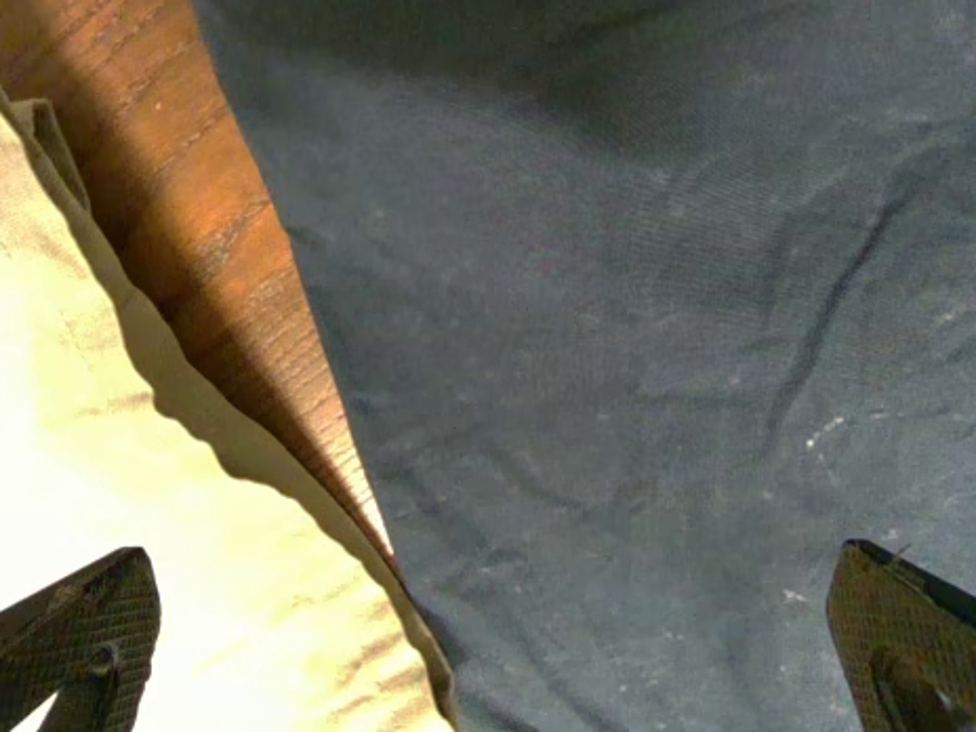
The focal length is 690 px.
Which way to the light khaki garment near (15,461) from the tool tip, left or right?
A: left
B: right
A
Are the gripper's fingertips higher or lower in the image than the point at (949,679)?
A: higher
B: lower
A
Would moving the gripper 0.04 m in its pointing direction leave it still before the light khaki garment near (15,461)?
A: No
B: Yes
B
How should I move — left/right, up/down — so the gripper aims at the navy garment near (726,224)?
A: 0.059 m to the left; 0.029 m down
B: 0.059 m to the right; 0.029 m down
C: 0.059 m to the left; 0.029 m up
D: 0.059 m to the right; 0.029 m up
D
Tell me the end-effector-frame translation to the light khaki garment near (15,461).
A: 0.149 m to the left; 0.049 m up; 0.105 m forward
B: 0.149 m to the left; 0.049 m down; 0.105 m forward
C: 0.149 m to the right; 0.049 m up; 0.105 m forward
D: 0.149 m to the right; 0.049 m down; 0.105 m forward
B
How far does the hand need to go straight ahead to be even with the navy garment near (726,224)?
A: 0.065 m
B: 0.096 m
B
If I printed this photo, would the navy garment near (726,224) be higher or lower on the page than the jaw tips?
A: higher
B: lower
A
